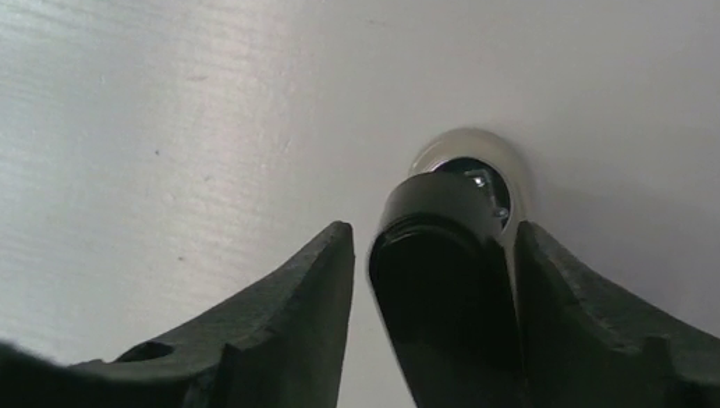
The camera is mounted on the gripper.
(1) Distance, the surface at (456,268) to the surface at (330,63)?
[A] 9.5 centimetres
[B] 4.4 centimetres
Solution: [A]
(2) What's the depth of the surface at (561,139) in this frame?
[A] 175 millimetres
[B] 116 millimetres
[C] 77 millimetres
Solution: [A]
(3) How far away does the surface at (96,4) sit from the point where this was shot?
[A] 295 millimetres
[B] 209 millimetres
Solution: [B]
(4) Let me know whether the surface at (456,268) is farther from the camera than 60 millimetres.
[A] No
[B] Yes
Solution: [B]
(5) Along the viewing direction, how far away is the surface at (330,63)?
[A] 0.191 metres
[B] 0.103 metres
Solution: [A]
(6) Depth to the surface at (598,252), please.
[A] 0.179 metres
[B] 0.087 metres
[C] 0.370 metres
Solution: [A]
